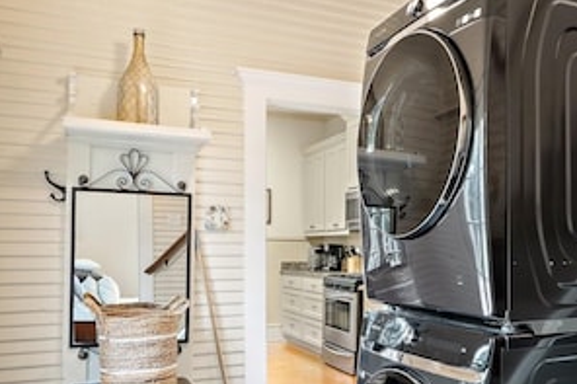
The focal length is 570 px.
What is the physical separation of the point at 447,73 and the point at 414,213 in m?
0.42

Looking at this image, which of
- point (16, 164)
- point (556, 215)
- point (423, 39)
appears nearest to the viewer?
point (556, 215)

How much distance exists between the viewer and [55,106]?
3008 mm

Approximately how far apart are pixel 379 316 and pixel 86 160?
71.2 inches

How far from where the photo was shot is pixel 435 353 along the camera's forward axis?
1.53 m

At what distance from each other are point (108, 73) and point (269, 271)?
4451mm

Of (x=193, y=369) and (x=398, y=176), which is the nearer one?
(x=398, y=176)

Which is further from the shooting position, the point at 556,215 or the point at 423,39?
the point at 423,39

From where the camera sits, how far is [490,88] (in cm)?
146

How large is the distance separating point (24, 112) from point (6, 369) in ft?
4.12

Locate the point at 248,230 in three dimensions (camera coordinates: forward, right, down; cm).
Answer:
(327, -21, 23)

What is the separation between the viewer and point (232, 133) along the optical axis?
10.8 ft

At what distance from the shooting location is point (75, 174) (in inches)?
117

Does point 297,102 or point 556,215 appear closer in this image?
point 556,215

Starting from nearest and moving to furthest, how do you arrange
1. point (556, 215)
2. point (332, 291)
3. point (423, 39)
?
point (556, 215)
point (423, 39)
point (332, 291)

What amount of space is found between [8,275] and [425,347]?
85.8 inches

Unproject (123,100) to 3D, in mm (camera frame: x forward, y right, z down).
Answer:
(2992, -807, -446)

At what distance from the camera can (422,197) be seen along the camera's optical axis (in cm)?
170

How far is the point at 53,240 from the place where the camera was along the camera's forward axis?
2964mm

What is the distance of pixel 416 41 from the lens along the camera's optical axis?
1797 mm

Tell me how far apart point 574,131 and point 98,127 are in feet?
7.09

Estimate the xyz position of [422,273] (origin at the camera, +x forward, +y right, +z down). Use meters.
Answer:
(1.68, 0.41, 0.25)

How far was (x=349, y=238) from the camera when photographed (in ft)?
20.5
